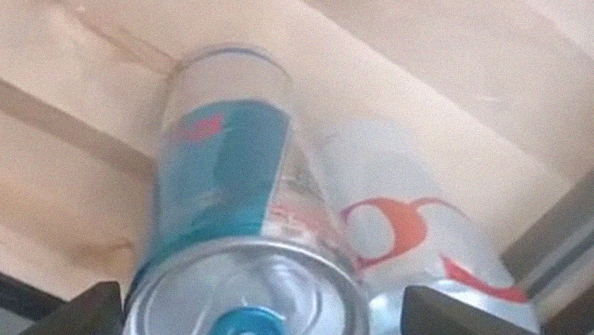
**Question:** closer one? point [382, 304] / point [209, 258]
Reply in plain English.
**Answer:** point [209, 258]

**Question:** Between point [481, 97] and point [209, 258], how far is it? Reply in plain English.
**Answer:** Roughly 16.8 cm in a straight line.

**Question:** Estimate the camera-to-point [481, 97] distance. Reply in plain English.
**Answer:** 24.5 cm or so.

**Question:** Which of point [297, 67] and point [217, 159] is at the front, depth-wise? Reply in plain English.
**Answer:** Closer: point [217, 159]

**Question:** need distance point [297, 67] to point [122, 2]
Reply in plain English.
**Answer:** About 7.3 cm, straight-line.

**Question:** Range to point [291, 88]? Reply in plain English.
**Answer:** Estimated at 22.3 cm.

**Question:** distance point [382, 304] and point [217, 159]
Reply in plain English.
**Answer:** I'd say 5.5 cm.

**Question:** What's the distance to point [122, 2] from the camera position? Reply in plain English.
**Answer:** Maybe 20.9 cm.

